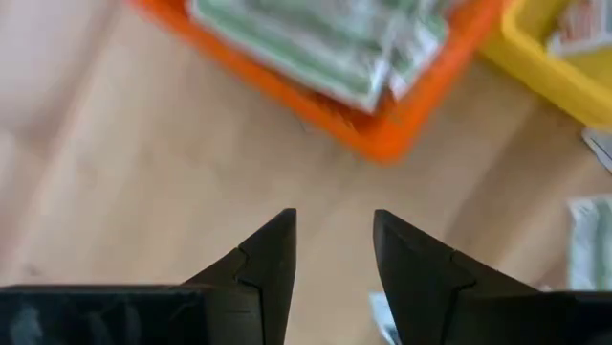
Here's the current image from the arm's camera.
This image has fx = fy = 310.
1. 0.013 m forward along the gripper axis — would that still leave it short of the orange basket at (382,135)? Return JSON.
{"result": true}
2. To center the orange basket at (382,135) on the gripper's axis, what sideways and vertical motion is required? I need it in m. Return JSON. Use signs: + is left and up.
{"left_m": -0.020, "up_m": 0.028}
